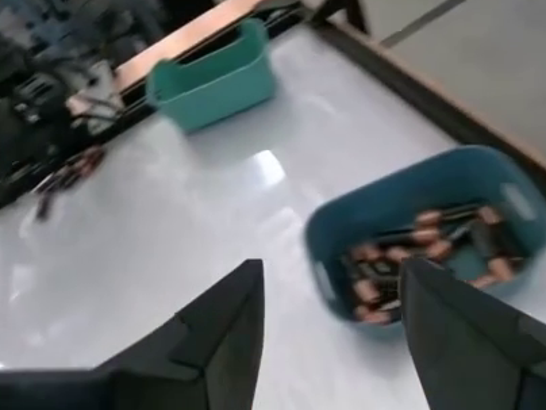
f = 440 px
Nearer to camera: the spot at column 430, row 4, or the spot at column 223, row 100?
the spot at column 223, row 100
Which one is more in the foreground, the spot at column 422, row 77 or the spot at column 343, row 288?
the spot at column 343, row 288
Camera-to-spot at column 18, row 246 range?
55.4 cm
